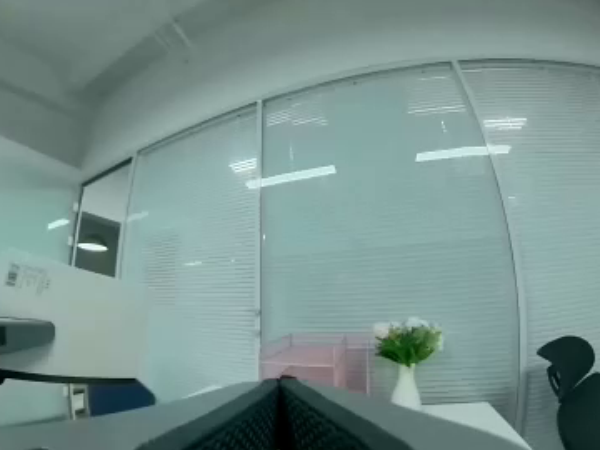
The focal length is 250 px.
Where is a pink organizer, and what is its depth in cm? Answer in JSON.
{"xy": [335, 360], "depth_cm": 77.0}
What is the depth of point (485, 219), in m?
0.85
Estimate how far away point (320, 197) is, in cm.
114.5
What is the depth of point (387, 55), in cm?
118.9
